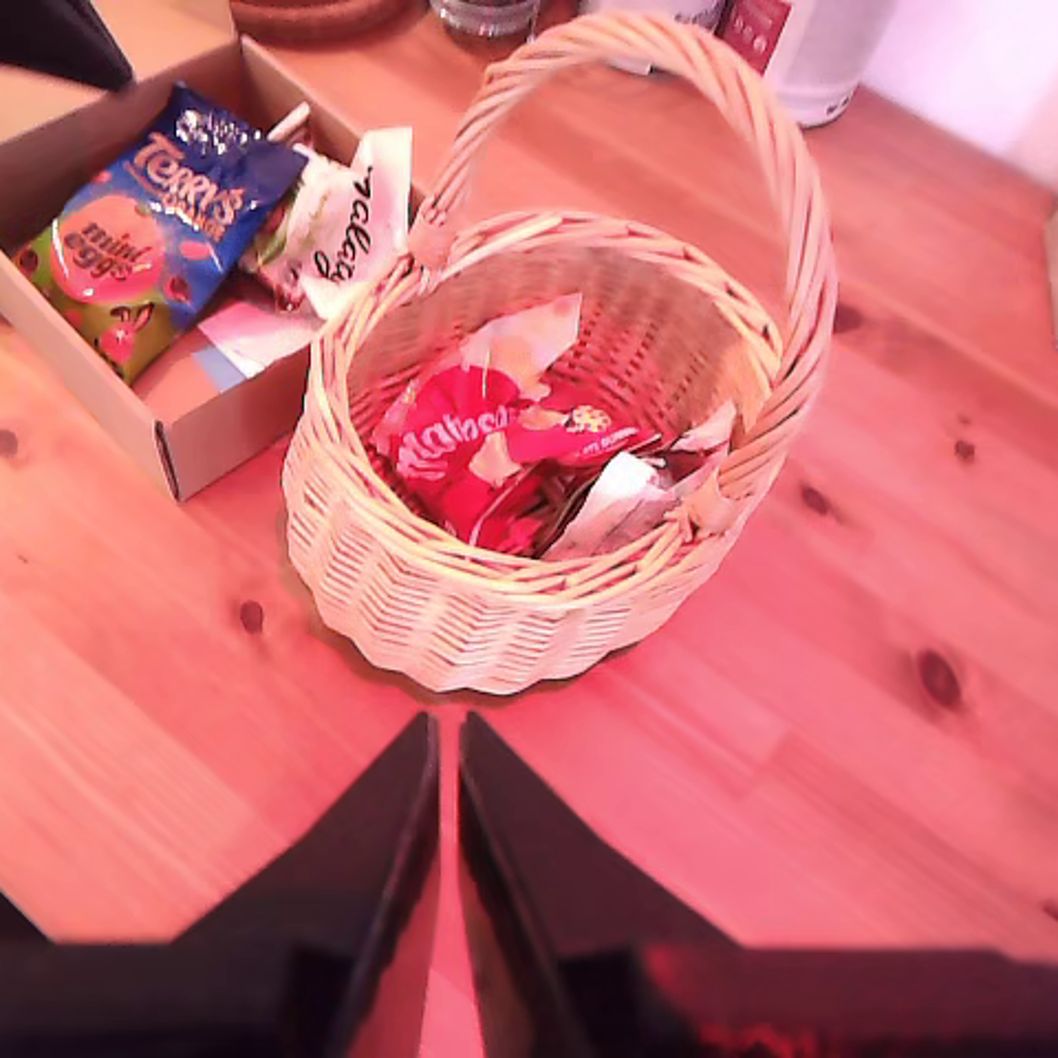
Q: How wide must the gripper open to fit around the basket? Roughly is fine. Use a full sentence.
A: The basket is roughly 0.23 metres across.
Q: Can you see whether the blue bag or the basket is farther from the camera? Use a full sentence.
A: When the blue bag and the basket are compared by camera distance, the farther is the blue bag.
